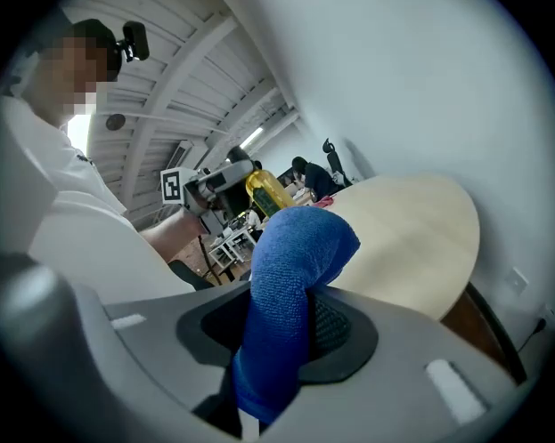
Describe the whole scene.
A wrist or hand-held camera looks out over a gripper in a white-walled room with a beamed ceiling, with a pale, rounded table on the right. A person in a white top stands on the left with a camera-like device on their head, beside another device that has a black and white square marker. Someone in dark clothing is further back, near more furniture.

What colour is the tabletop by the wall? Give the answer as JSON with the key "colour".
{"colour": "cream"}

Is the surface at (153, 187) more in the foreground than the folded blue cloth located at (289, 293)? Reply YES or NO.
NO

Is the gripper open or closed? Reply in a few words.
Closed on an item

